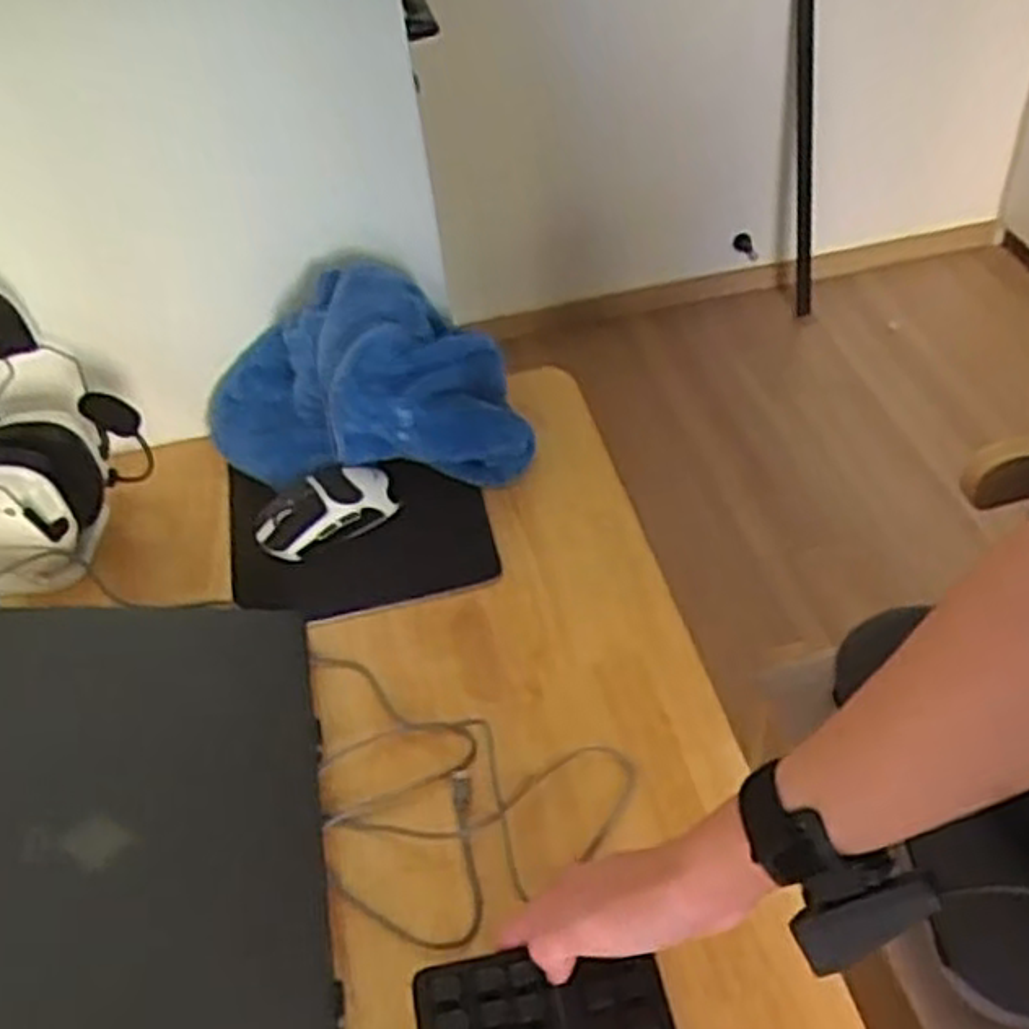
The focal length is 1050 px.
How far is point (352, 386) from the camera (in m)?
0.825
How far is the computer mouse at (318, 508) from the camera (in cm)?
86.9
